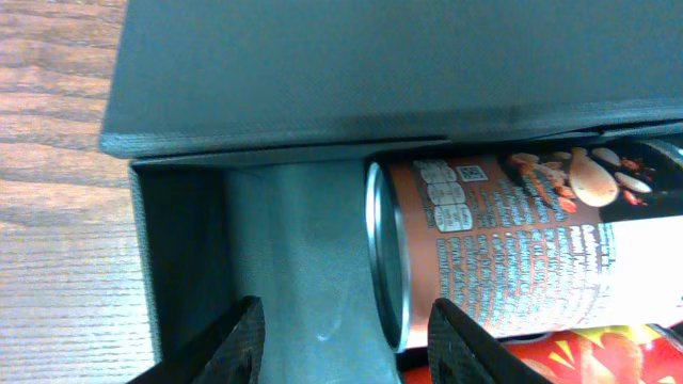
In the wrist view, how should the gripper be shifted to sit in line with the container at (529, 235) (centimetres)? A rough figure will do.
Answer: Right by 5cm and up by 2cm
